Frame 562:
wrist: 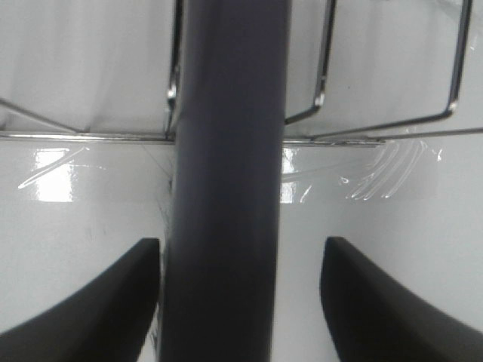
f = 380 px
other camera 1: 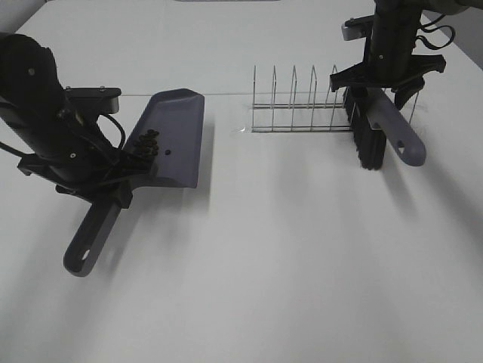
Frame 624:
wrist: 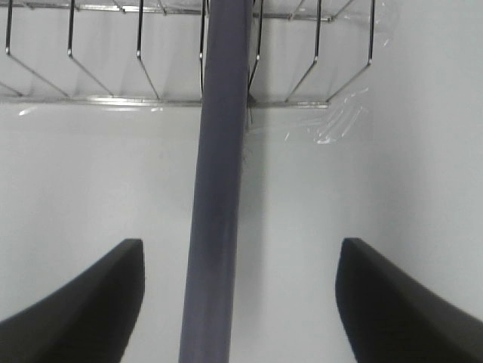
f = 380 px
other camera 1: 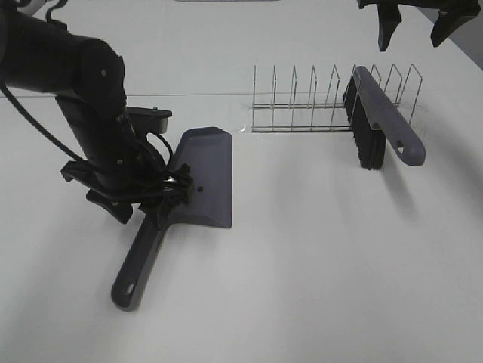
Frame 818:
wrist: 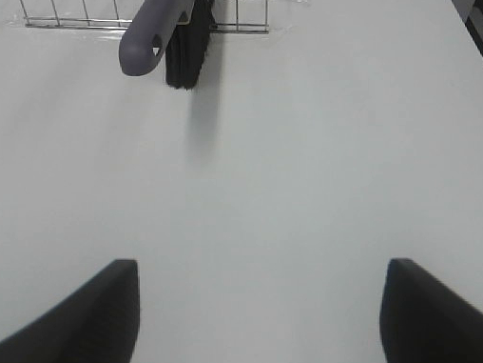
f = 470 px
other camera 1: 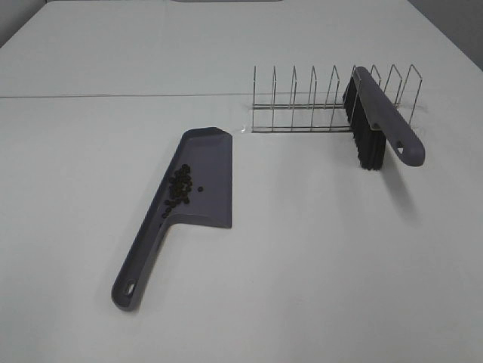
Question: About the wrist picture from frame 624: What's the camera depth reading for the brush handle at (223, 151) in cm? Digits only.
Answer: 24.1

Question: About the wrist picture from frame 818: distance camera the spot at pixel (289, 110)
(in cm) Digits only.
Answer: 49.4

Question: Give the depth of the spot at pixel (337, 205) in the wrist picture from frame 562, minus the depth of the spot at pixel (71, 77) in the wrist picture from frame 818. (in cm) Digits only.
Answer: -31.5

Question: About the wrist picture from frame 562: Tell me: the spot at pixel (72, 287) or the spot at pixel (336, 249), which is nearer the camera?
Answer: spot at pixel (336, 249)

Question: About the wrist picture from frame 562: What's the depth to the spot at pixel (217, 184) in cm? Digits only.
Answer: 9.7

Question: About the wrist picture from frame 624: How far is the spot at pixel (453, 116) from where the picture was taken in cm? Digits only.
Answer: 34.6

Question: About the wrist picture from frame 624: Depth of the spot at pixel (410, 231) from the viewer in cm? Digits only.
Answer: 34.2

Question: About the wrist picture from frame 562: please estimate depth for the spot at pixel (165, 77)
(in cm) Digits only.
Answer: 18.3

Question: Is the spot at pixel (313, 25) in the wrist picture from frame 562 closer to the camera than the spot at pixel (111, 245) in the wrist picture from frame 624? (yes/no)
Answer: Yes

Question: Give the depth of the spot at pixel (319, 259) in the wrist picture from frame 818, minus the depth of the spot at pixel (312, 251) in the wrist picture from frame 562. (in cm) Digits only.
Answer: 17.8

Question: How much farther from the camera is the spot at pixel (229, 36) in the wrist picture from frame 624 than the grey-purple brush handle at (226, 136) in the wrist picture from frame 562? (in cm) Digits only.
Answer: 15.4

